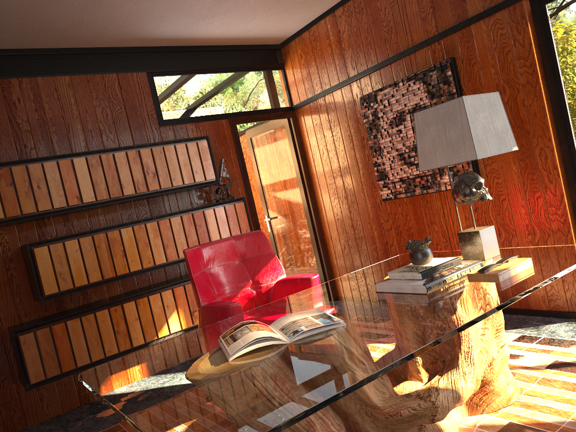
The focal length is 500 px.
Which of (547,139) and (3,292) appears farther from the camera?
(3,292)

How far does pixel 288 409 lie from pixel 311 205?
3.75 meters

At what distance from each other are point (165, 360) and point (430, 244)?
2.57m

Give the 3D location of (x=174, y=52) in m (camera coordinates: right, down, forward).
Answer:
(-0.96, -1.39, 4.23)

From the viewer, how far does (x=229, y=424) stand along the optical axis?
1.16 m

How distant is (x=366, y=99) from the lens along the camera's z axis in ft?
13.1

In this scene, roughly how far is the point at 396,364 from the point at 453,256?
137 centimetres

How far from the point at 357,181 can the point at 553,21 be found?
6.34 ft

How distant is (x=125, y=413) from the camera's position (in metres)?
1.38

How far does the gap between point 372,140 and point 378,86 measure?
1.38 ft

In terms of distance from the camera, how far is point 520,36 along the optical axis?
2.97 metres

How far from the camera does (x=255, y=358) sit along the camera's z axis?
1611 millimetres

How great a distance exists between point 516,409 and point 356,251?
8.16 ft

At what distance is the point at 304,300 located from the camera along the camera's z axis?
2.32 m

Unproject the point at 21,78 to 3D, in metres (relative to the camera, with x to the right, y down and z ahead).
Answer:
(-1.90, -0.98, 3.56)

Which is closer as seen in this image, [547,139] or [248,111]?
[547,139]

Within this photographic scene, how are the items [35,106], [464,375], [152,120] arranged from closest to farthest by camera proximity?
1. [464,375]
2. [35,106]
3. [152,120]

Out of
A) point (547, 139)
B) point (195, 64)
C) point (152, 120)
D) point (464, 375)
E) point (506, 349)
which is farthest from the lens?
point (195, 64)

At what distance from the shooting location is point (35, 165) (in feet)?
10.7

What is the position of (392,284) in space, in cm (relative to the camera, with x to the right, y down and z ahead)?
(43, 28, 205)

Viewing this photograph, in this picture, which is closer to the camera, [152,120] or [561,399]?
[561,399]

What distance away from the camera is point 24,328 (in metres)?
3.16

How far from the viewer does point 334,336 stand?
1.65 metres
